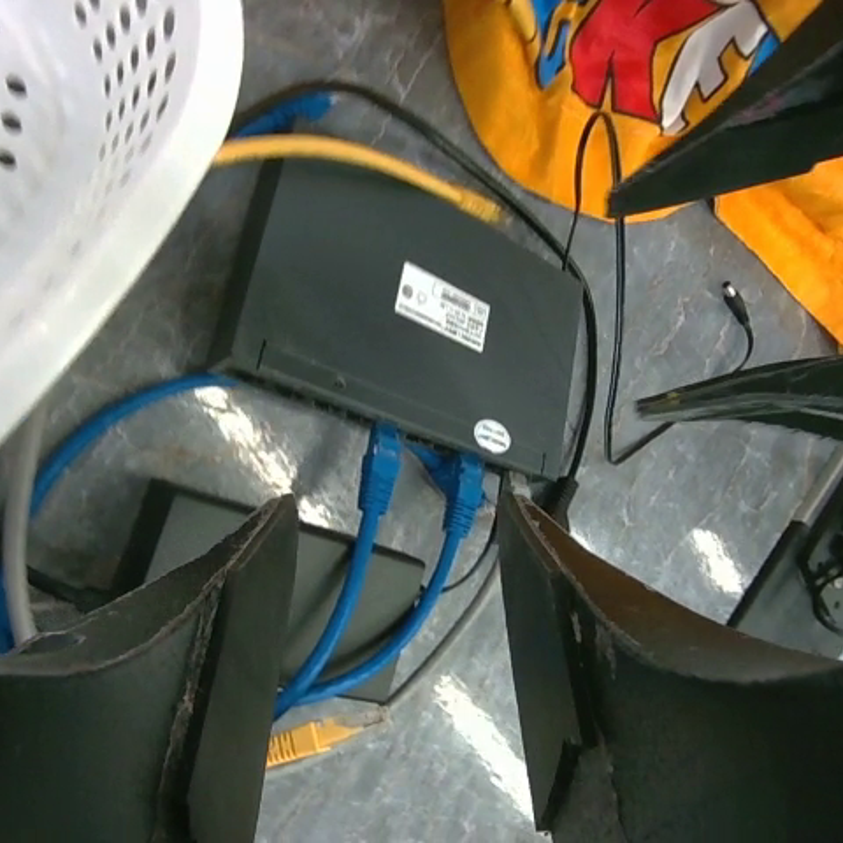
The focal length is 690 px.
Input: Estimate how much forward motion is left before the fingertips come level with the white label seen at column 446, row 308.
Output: Approx. 13.6 cm.
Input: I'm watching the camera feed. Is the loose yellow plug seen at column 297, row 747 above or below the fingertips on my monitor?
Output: The loose yellow plug seen at column 297, row 747 appears below the fingertips in the image.
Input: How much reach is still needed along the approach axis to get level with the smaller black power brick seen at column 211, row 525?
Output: The smaller black power brick seen at column 211, row 525: 3.8 cm.
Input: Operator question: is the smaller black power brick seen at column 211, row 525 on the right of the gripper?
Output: no
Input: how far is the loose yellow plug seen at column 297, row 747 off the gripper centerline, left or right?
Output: 3.1 cm left or so.
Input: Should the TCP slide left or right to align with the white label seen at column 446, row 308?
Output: Right, no doubt.
